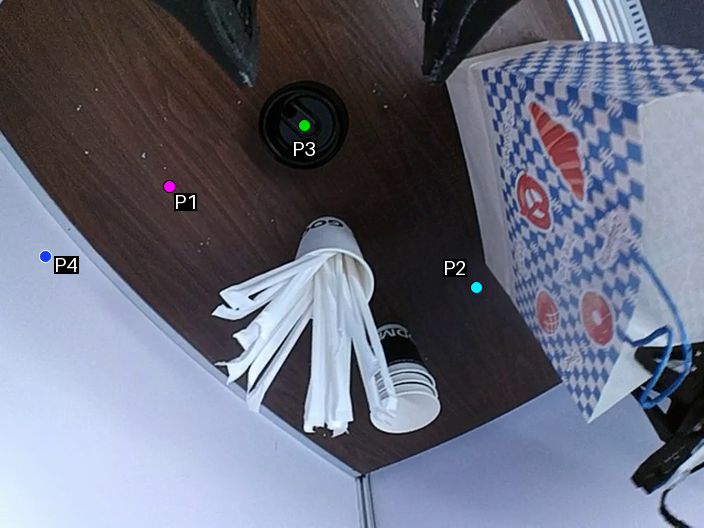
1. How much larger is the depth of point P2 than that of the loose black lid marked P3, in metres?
Around 0.158 m.
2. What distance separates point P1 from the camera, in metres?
Around 0.418 m.
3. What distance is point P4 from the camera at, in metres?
Around 0.394 m.
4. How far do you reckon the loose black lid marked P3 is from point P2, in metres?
Around 0.333 m.
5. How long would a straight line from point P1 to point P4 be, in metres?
Around 0.212 m.
